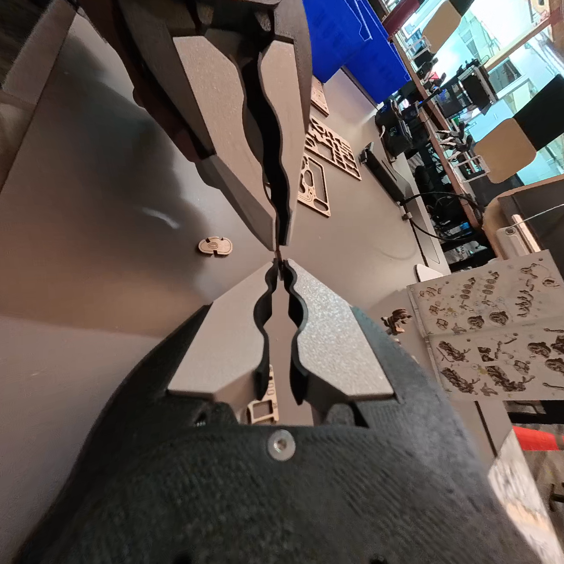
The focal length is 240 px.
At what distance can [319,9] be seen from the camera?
1.248ft

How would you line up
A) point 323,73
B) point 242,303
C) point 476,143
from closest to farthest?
point 242,303, point 323,73, point 476,143

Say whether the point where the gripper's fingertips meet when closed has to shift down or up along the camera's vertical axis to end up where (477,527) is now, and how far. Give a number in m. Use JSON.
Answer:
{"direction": "down", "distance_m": 0.056}

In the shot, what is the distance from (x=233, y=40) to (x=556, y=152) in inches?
274.08

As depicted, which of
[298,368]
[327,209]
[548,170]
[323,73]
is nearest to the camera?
[298,368]

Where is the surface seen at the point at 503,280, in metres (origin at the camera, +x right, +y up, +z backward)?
(0.298, 0.002, -0.318)

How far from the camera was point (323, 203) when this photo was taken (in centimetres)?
31.4

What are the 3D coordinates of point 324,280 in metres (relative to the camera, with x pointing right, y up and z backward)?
(0.047, 0.002, -0.260)

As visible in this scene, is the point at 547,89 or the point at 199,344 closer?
the point at 199,344

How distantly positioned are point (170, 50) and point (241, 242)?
12.6 cm

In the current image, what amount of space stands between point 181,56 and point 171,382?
119 mm

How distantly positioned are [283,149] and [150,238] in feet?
0.330

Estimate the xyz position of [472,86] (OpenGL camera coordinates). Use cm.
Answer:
(132.0, 135.1, -163.8)

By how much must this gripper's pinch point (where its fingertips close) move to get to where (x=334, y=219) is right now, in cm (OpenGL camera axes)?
(7.1, 7.1, -16.9)

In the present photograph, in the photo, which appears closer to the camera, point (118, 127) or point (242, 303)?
point (242, 303)

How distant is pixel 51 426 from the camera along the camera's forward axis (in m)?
0.101

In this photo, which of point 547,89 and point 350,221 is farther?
point 547,89

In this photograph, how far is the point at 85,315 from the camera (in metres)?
0.121

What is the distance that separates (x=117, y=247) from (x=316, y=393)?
0.461 ft

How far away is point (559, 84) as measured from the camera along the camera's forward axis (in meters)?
1.230

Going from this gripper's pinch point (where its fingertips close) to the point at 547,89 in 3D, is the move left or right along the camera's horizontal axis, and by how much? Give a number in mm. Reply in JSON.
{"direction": "right", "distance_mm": 1432}

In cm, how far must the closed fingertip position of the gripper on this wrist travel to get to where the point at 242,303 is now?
6.3

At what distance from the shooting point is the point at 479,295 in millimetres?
332

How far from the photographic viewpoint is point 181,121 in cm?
9.9

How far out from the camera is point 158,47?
88 mm

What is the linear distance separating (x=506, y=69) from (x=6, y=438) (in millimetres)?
8247

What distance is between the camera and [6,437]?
0.303 feet
